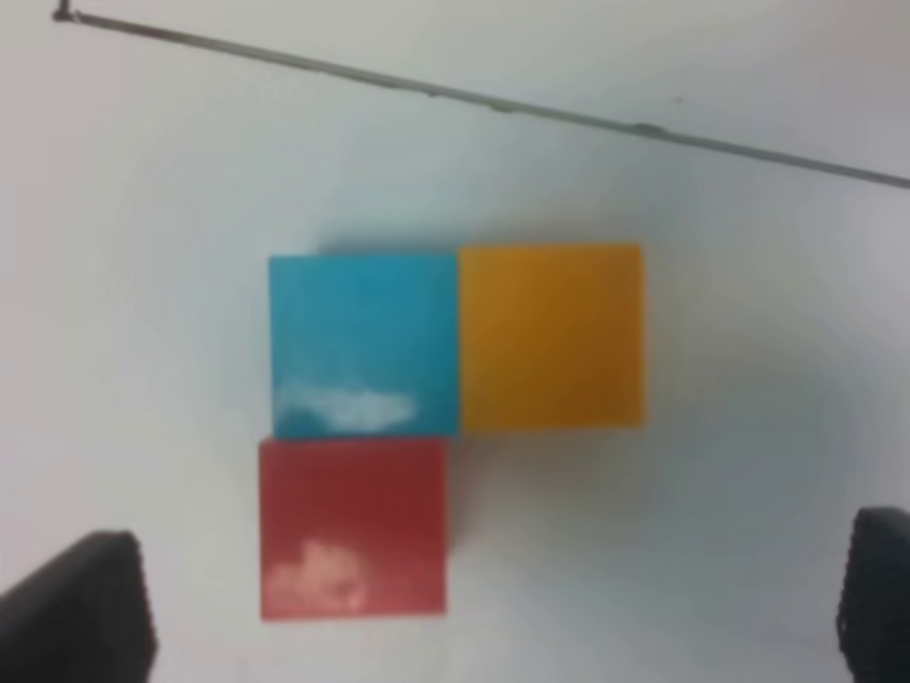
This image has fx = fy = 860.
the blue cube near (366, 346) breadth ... 0.039 meters
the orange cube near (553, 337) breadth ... 0.039 meters
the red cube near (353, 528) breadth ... 0.039 meters
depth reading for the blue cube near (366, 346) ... 0.183 meters
